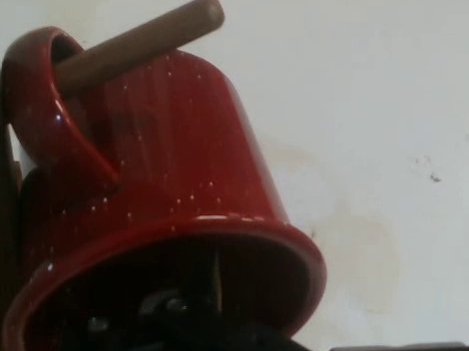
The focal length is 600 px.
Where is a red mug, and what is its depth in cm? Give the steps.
Position in the image: (150, 178)
Endpoints: (22, 207), (282, 207)
Size in the image = 282 − 22 = 260 px
Real size ≈ 7.9 cm
Depth = focal length × real size ÷ size in the image = 600 × 7.9 ÷ 260 = 18.2 cm
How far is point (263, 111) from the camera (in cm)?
37.5
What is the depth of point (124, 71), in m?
0.160
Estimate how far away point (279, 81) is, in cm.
39.5
